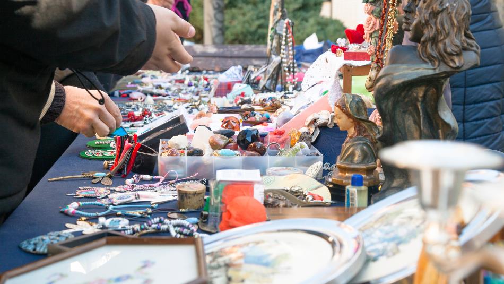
Depth to the clear plastic organizer at <227, 163>, please. In feet, please. Answer in a sentence. Answer: The clear plastic organizer at <227, 163> has a depth from the camera of 4.6 feet.
Which one is physically bigger: the bead bracelet at <110, 207>, or the circular pendant at <43, 242>? Answer in a sentence. Answer: Taking the bead bracelet at <110, 207> and the circular pendant at <43, 242> at their real sizes, the bigger is the bead bracelet.
In this picture, how far from the camera is the bead bracelet at <110, 207>? In feet, please. Answer in a sentence. Answer: The distance from the camera to the bead bracelet at <110, 207> is 4.0 feet.
